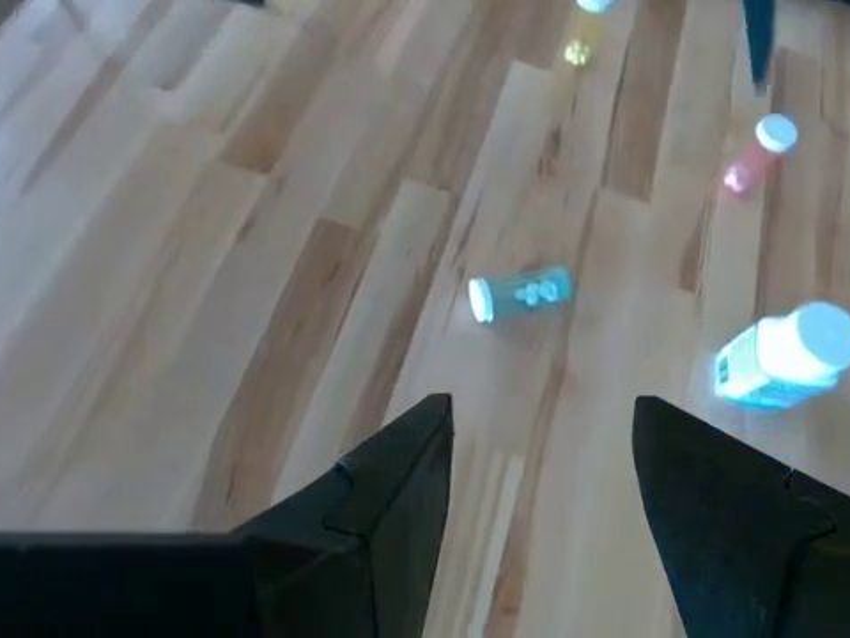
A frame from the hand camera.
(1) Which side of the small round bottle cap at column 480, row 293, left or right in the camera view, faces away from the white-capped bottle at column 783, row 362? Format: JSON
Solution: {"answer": "left"}
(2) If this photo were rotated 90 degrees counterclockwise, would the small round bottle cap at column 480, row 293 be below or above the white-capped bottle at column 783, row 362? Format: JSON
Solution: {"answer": "below"}
